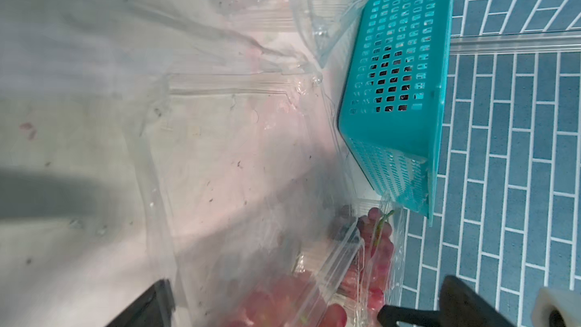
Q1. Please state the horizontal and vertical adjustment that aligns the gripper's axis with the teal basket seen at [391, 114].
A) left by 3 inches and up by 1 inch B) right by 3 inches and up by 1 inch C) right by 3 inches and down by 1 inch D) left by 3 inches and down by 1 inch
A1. C

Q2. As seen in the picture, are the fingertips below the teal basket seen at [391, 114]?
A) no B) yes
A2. B

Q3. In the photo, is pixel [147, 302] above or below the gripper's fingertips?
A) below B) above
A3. A

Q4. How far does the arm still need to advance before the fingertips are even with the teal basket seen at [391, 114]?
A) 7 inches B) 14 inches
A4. A

